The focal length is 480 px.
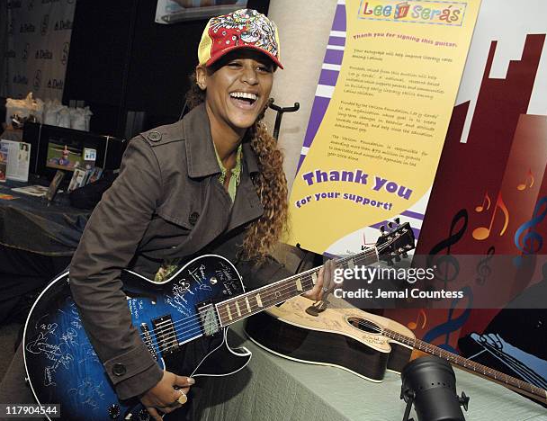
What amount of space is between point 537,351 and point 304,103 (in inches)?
67.3

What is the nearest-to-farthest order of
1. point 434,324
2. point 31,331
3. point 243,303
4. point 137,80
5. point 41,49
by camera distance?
point 31,331 → point 243,303 → point 434,324 → point 137,80 → point 41,49

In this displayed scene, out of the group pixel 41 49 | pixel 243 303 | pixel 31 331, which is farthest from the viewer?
pixel 41 49

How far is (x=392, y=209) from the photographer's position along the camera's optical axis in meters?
2.30

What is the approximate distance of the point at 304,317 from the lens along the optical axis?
6.46 feet

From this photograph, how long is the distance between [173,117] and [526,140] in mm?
3147

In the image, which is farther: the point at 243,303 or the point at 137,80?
the point at 137,80

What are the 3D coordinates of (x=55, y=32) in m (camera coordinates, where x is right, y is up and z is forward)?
(-2.91, 2.37, 6.46)

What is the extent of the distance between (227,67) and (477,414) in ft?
4.81

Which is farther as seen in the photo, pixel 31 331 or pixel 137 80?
pixel 137 80

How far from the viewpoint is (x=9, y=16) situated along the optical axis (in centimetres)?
739

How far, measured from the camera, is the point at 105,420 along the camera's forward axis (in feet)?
4.72

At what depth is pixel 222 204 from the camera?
161 cm

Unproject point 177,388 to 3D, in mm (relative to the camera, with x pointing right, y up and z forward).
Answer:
(-300, -556, 1515)

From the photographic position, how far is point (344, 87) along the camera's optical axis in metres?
2.48

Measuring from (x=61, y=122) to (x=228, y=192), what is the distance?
10.1 feet

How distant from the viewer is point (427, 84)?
7.32ft

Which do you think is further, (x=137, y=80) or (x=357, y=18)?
(x=137, y=80)

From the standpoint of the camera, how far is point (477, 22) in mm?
2384

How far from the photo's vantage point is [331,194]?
8.14 ft

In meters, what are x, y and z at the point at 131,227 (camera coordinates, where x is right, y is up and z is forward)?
(-0.40, -0.05, 1.35)

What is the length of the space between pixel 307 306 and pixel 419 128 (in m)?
0.97

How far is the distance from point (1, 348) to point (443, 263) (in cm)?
272
